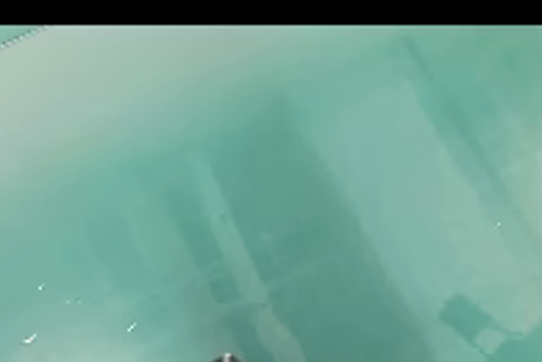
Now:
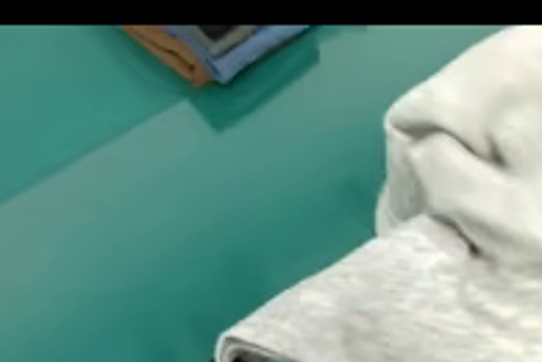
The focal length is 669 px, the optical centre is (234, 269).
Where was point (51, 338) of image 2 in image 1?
[97, 214]
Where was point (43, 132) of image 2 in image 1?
out of view
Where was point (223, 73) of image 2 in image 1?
out of view
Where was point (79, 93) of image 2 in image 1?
out of view
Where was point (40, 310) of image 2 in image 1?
[85, 177]
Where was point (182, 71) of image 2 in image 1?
out of view
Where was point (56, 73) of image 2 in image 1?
out of view
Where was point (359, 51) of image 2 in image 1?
out of view
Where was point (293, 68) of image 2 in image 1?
out of view
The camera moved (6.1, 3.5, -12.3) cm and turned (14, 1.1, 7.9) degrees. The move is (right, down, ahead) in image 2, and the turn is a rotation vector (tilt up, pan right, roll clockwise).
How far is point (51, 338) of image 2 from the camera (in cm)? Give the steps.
In image 1: (97, 214)
Lens distortion: small
With the camera's turn undone = (97, 214) rotated by (-14, -1.1, -7.9) degrees = (87, 399)
Parallax in y = 399 - 338 = 61 px
Pixels from centre = 399 - 269 = 130 px
Depth = (focal length × move down - pixels from centre × move ahead) / parallax = (669 × 3.5 - 130 × (-12.3)) / 61 = (2341.5 - (-1599)) / 61 = 3940.5 / 61 = 64.6 cm
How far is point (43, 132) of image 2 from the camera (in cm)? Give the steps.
In image 1: out of view, so can't triangulate
Estimated depth ≈ 76.6 cm
